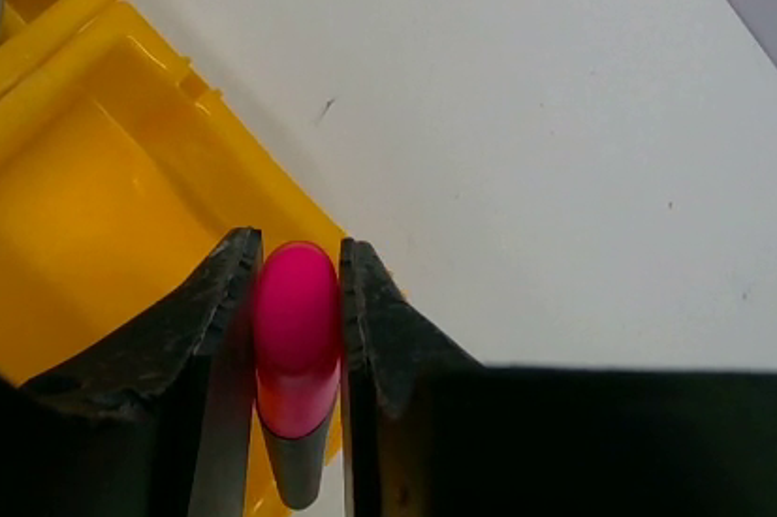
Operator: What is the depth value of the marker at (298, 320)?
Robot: Around 11.4 cm.
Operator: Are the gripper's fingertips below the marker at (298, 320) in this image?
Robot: No.
